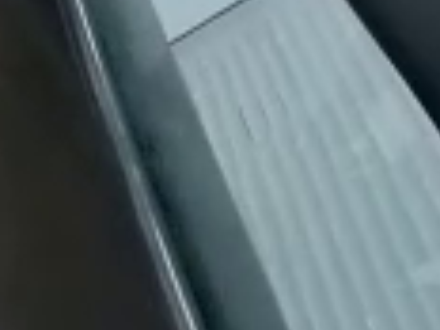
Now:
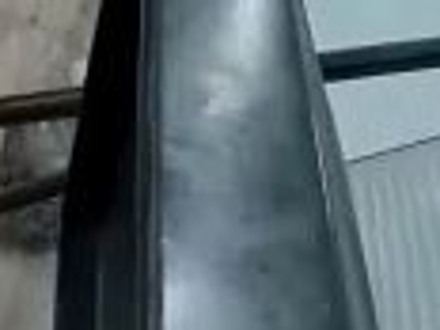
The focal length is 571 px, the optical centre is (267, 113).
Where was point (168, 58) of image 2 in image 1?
moved
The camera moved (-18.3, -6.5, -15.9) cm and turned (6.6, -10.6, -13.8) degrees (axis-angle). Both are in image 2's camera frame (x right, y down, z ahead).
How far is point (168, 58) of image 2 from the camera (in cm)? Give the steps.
In image 1: it moved, so can't triangulate
Estimated depth: about 11.9 cm
